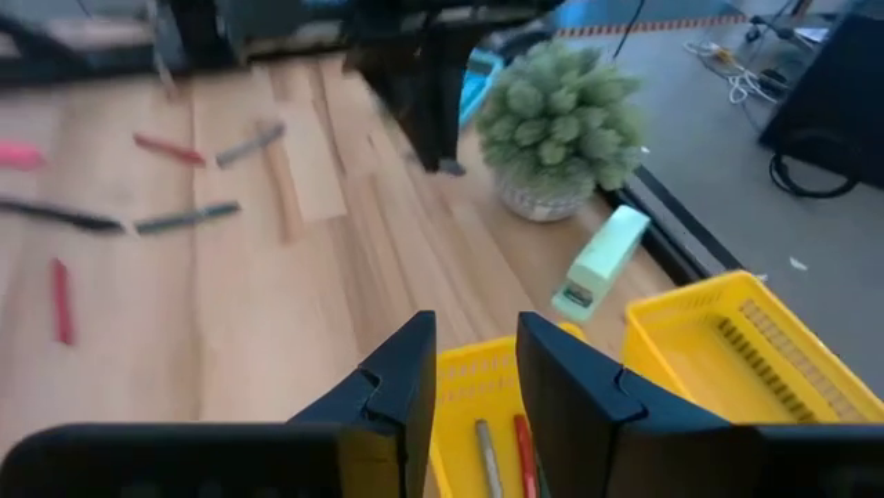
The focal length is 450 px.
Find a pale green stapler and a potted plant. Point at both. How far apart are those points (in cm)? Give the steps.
Pale green stapler: at (600, 263), depth ≈ 33.3 cm
Potted plant: at (567, 125), depth ≈ 33.5 cm
Offset across the image ≈ 10.6 cm
Depth offset = 33.5 - 33.3 = 0.2 cm
Straight-line distance = √(offset across the image² + depth offset²) = √(10.6² + 0.2²) = 10.6 cm
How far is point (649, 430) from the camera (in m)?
0.06
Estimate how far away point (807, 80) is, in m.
1.71
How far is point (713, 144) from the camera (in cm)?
197.1
